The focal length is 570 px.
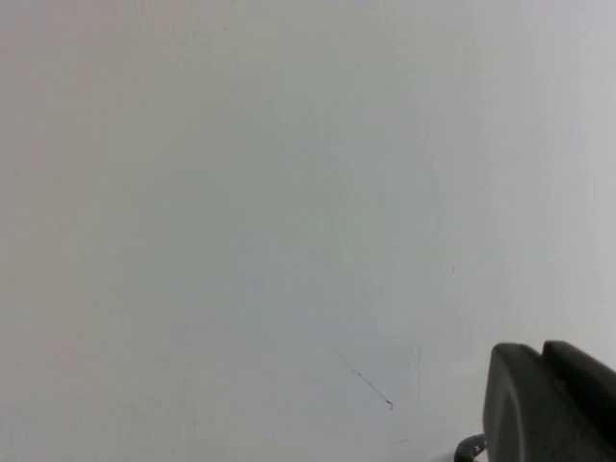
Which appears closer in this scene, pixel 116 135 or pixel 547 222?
pixel 116 135

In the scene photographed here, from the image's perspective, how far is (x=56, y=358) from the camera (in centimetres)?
43.9

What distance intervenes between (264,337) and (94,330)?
0.147 m

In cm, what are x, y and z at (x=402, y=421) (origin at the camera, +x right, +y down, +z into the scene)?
(9.9, 20.0, 61.7)

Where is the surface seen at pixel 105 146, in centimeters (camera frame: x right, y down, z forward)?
(-15.4, -6.6, 43.8)

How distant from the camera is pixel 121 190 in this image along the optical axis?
44.8 cm

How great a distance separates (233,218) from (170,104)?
0.350 feet

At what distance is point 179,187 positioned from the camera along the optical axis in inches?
18.51

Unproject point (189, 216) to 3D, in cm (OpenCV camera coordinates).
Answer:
(-9.9, -1.4, 47.7)

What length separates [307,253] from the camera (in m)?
0.536

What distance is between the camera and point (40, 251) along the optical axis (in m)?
0.424

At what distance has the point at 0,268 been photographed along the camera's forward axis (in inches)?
16.24

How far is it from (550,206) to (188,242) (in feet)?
1.407

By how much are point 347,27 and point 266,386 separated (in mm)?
342

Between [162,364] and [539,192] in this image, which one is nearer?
[162,364]

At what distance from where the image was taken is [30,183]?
41.5 cm

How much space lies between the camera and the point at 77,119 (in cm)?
42.7

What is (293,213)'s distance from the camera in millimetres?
525

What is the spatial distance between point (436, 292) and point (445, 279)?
0.66 inches

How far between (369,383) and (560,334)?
10.75 inches

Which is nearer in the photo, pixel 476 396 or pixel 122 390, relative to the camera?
pixel 122 390
